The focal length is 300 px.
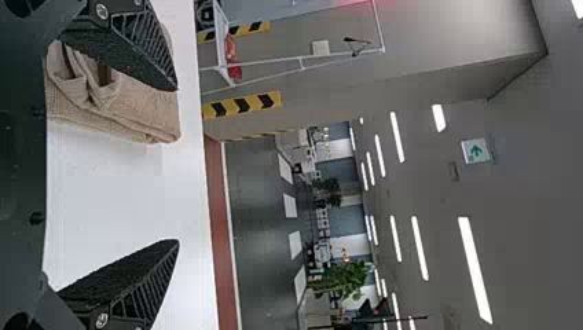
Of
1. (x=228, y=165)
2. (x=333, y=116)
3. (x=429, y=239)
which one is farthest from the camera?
(x=429, y=239)

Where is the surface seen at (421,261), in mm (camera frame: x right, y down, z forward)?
(2609, 2043, 6179)

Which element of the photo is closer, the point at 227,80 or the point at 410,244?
the point at 227,80

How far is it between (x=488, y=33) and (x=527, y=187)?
1.32 m

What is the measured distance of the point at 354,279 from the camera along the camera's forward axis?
8861 mm

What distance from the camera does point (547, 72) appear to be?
82.02 inches

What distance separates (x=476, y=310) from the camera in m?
3.91

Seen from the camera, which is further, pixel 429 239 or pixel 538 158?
pixel 429 239

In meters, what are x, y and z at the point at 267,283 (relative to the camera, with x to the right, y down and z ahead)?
(-0.413, 1.736, 4.300)

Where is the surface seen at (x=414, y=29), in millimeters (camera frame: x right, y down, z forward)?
(879, -996, 2200)

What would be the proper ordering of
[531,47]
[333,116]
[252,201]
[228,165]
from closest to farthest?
[531,47] → [333,116] → [228,165] → [252,201]

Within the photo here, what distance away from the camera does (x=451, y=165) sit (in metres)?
3.90

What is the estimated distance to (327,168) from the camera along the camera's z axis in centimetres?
1119.0

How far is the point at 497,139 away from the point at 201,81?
2.73 metres

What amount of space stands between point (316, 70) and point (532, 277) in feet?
8.51

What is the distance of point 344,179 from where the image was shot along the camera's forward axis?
11016 mm

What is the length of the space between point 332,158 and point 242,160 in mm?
7219

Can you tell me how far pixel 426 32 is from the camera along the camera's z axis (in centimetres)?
218.5

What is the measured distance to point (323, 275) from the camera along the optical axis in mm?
8876

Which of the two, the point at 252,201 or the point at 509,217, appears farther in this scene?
the point at 252,201

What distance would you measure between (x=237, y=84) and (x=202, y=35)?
0.59 metres

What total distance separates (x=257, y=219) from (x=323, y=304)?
18.813 ft

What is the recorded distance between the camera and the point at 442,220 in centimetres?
466.7
